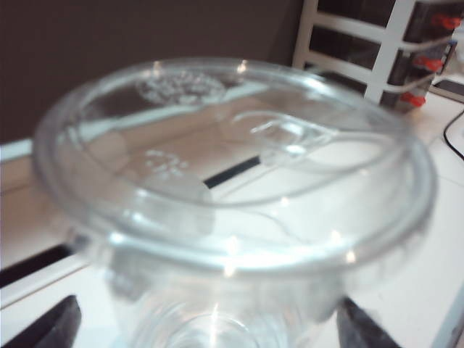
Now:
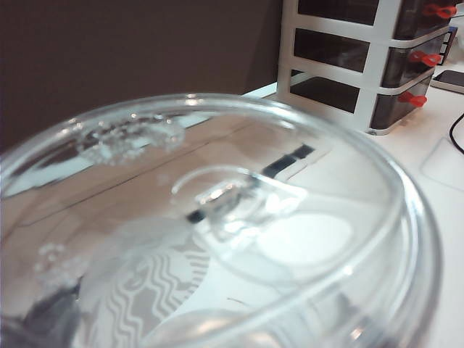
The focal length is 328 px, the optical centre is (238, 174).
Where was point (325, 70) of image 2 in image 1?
[337, 65]
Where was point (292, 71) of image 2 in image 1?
[305, 65]
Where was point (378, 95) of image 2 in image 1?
[384, 91]
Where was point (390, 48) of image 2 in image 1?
[399, 49]
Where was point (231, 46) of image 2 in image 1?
[254, 34]
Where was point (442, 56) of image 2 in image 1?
[442, 66]
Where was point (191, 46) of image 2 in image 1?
[220, 31]
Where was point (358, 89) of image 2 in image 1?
[366, 84]
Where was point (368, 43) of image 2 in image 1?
[379, 44]
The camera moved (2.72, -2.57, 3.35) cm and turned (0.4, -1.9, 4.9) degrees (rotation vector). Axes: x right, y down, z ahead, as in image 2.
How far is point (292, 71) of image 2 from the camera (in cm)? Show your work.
Same point in image 1: (305, 65)
Lens distortion: small
Corrected for the turn = (305, 65) rotated by (-0.4, 1.9, -4.9) degrees = (307, 61)
Shift in x = 307 - 292 = 15 px
Pixels from centre = 307 - 238 = 69 px
Depth = (focal length * move right - pixels from centre * move ahead) / shift = (328 * 2.72 - 69 * 3.35) / 15 = (892.16 - 231.15) / 15 = 661.01 / 15 = 44.1 cm
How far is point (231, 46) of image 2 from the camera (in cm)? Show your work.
Same point in image 1: (254, 34)
Lens distortion: small
Corrected for the turn = (254, 34) rotated by (-0.4, 1.9, -4.9) degrees = (253, 35)
Shift in x = 253 - 231 = 22 px
Pixels from centre = 253 - 238 = 15 px
Depth = (focal length * move right - pixels from centre * move ahead) / shift = (328 * 2.72 - 15 * 3.35) / 22 = (892.16 - 50.25) / 22 = 841.91 / 22 = 38.3 cm
